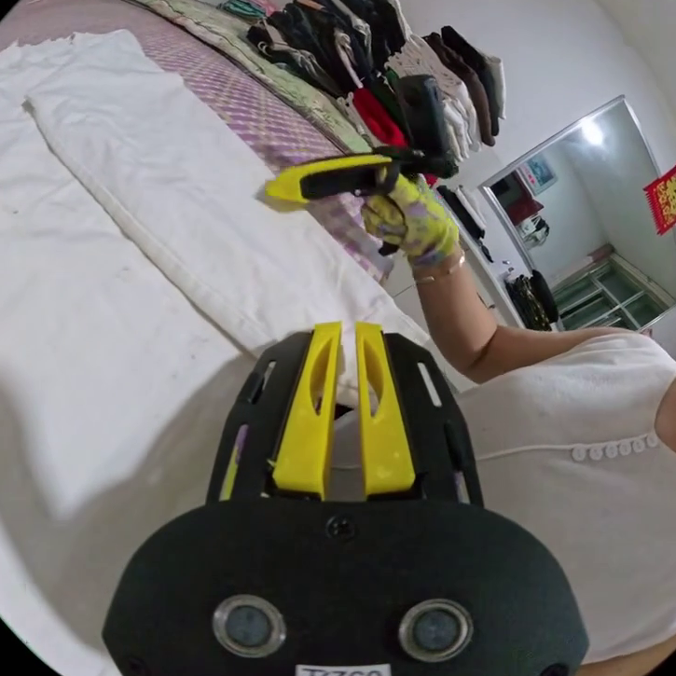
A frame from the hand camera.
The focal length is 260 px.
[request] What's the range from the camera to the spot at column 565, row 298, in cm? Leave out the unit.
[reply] 294.1
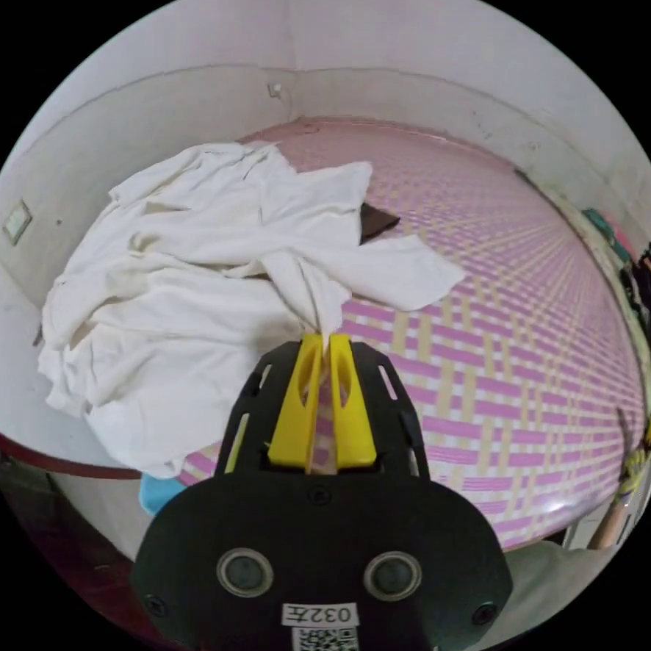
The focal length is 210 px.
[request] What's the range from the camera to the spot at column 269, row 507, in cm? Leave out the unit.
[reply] 4.0
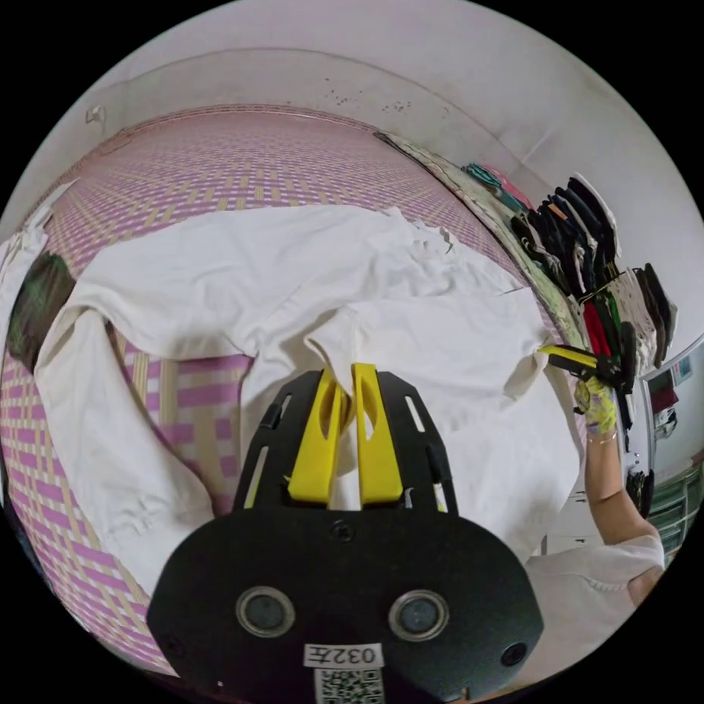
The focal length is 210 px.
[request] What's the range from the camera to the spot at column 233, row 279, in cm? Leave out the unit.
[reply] 18.6
